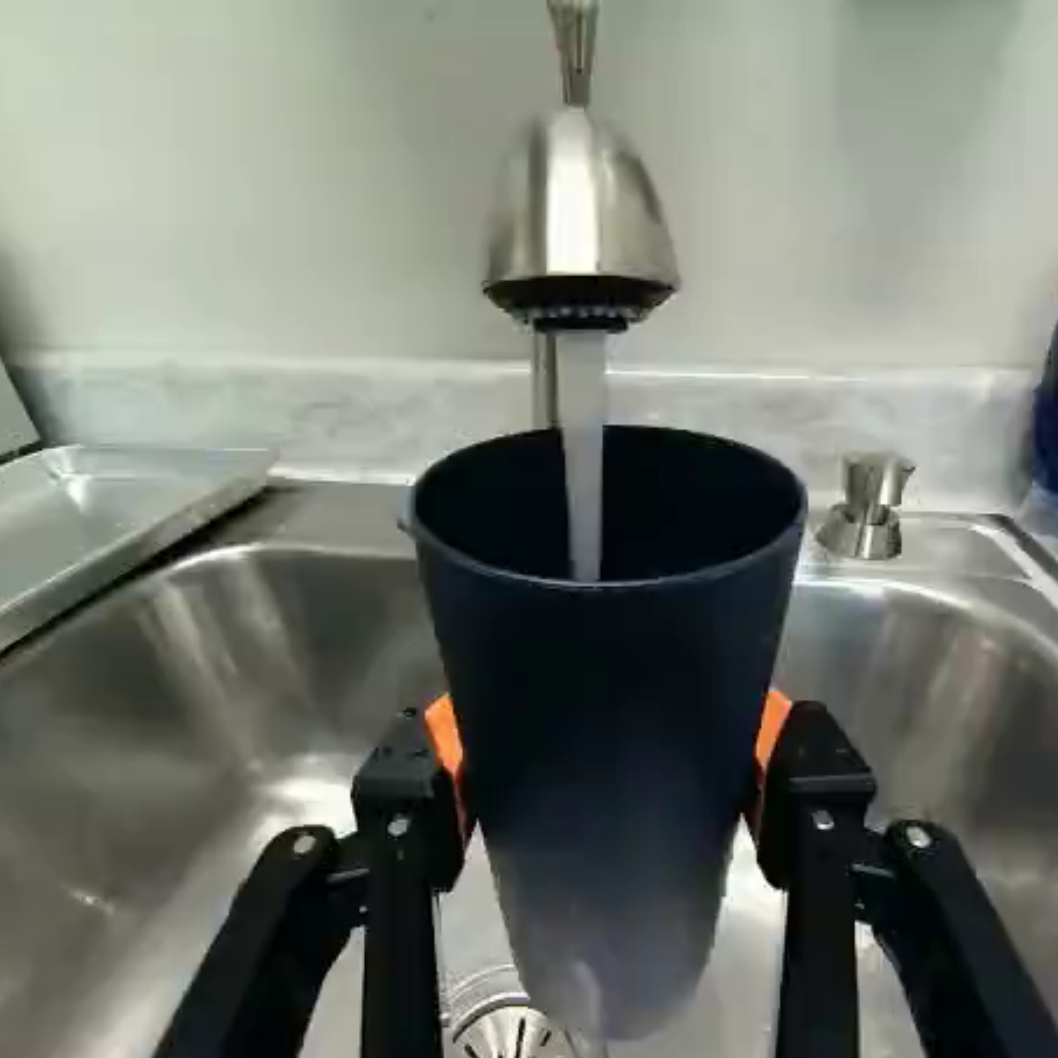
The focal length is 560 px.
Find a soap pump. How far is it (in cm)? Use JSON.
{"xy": [867, 505], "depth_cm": 34.8}
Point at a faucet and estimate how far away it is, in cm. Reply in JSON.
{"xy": [580, 225], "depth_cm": 12.6}
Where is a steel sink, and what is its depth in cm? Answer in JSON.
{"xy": [982, 746], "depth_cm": 30.2}
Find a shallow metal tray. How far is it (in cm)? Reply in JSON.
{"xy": [50, 547], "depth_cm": 36.6}
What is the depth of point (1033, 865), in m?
0.270
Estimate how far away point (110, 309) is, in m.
0.466
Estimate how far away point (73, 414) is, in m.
0.491
